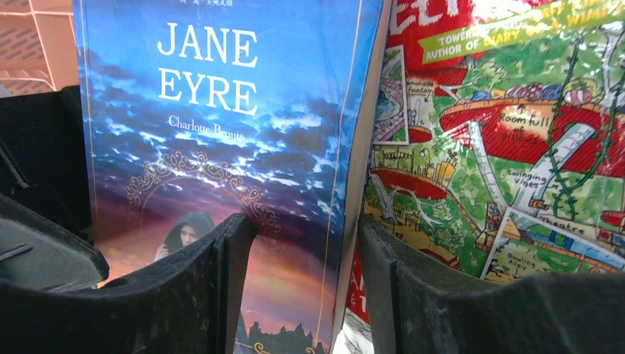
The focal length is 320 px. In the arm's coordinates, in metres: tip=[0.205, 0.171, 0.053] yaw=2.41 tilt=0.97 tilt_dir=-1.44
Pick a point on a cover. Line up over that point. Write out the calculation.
Cover: at (221, 133)
Spot straight below the gripper: (303, 219)
Gap right in the image ≈ -0.023 m
Gap up in the image ≈ 0.042 m
Image right, in the arm's axes = (cos(yaw), sin(yaw)) = (cos(2.41), sin(2.41)) = (-0.744, 0.668)
Image up, in the arm's axes = (-sin(yaw), cos(yaw)) = (-0.668, -0.744)
Move = gap right · image right + gap up · image up = -0.023 · (-0.744, 0.668) + 0.042 · (-0.668, -0.744) = (-0.011, -0.047) m
Goal = tip + move = (0.205, 0.171) + (-0.011, -0.047) = (0.194, 0.124) m
Length of the move = √((-0.011)² + (-0.047)²) = 0.048 m
Lined up before the move (within 0.02 m)? 0.048 ≥ 0.02, so no
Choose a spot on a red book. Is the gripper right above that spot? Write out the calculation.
Red book: at (501, 133)
Spot straight below the gripper: (303, 219)
Gap right in the image ≈ 0.070 m
Gap up in the image ≈ 0.046 m
Image right, in the arm's axes = (cos(yaw), sin(yaw)) = (cos(2.41), sin(2.41)) = (-0.744, 0.668)
Image up, in the arm's axes = (-sin(yaw), cos(yaw)) = (-0.668, -0.744)
Move = gap right · image right + gap up · image up = 0.070 · (-0.744, 0.668) + 0.046 · (-0.668, -0.744) = (-0.083, 0.013) m
Goal = tip + move = (0.205, 0.171) + (-0.083, 0.013) = (0.122, 0.184) m
Length of the move = √((-0.083)² + 0.013²) = 0.084 m
Lined up (within 0.02 m)? 0.084 ≥ 0.02, so no
